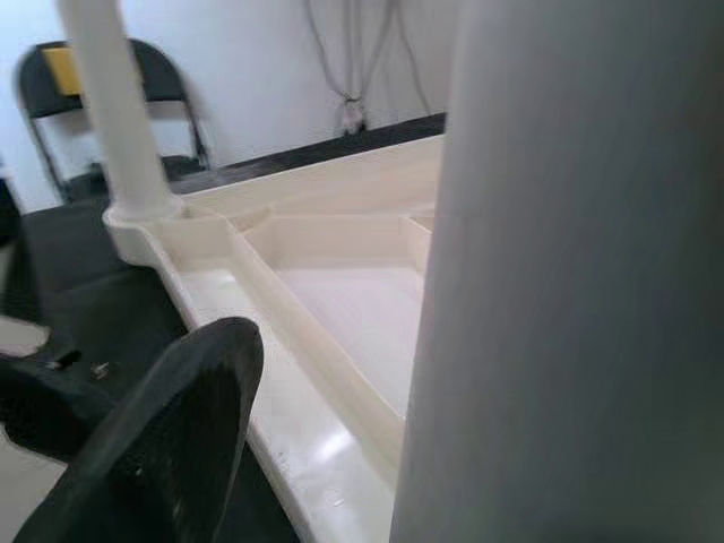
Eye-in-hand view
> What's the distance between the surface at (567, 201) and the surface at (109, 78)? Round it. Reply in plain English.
Close to 0.30m.
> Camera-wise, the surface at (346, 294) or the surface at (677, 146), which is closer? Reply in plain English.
The surface at (677, 146), by the look of it.
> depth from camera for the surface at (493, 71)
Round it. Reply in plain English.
Around 0.05m.
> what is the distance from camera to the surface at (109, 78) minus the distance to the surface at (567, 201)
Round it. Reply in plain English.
Just about 0.22m.
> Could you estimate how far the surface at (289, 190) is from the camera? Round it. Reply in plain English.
Somewhere near 0.36m.
